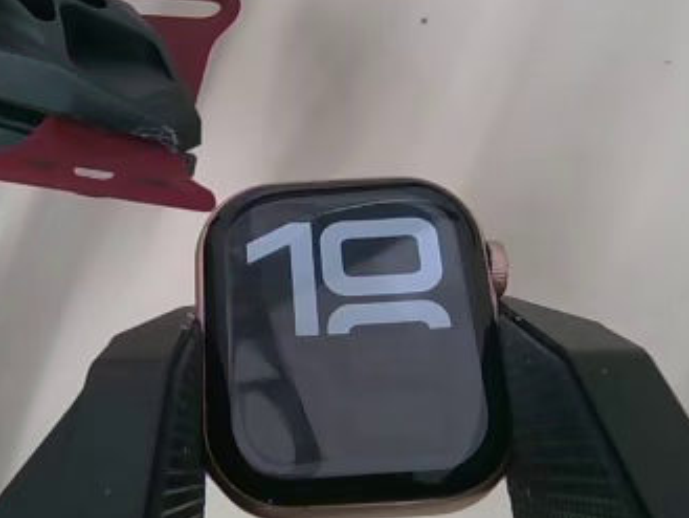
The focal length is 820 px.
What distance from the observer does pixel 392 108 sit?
0.19 meters

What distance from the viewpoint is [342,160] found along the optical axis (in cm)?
19.6

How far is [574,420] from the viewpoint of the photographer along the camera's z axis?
0.07 m

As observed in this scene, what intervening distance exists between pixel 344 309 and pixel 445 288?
0.48 inches

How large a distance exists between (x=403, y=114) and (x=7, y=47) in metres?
0.10

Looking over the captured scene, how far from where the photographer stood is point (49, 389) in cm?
28.2

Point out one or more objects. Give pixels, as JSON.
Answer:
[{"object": "maroon strap", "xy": [105, 173]}]

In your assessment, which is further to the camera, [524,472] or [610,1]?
[610,1]

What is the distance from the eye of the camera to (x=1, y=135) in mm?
118

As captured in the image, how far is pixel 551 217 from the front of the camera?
0.512 feet

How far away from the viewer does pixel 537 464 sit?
0.09 meters

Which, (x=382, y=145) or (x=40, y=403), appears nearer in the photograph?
(x=382, y=145)

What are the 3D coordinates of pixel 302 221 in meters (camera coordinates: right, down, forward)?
(-0.005, -0.005, 0.102)

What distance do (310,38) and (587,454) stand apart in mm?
159

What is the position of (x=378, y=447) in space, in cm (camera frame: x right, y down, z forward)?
(0.3, 2.0, 8.7)

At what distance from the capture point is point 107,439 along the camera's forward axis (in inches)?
2.71

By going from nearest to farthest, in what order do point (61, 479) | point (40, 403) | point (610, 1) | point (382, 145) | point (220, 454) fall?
point (61, 479)
point (220, 454)
point (610, 1)
point (382, 145)
point (40, 403)

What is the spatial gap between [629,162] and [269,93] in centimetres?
10.4
